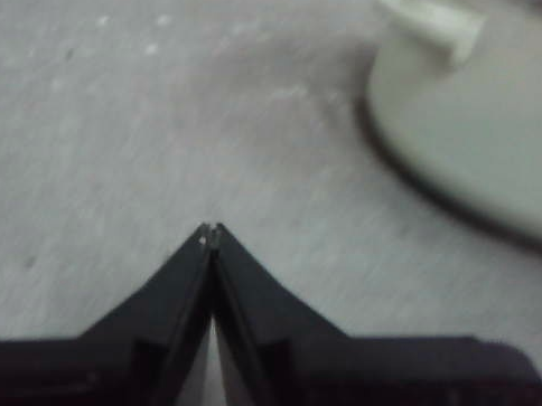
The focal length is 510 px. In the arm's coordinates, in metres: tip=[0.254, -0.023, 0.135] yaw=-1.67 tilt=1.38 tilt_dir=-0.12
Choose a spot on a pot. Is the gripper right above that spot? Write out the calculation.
Pot: at (477, 93)
Where the gripper would land: below the picture
Error right in the picture ≈ 0.150 m
Error up in the picture ≈ 0.154 m
Picture right, in the arm's axes = (cos(yaw), sin(yaw)) = (cos(-1.67), sin(-1.67)) = (-0.099, -0.995)
Picture up, in the arm's axes = (-sin(yaw), cos(yaw)) = (0.995, -0.099)
Move = error right * picture right + error up * picture up = 0.150 * (-0.099, -0.995) + 0.154 * (0.995, -0.099) = (0.138, -0.164) m
Goal = tip + move = (0.254, -0.023) + (0.138, -0.164) = (0.392, -0.187) m
Length of the move = sqrt(0.138^2 + (-0.164)^2) = 0.214 m
Lined up (within 0.02 m)? 0.214 >= 0.02, so no
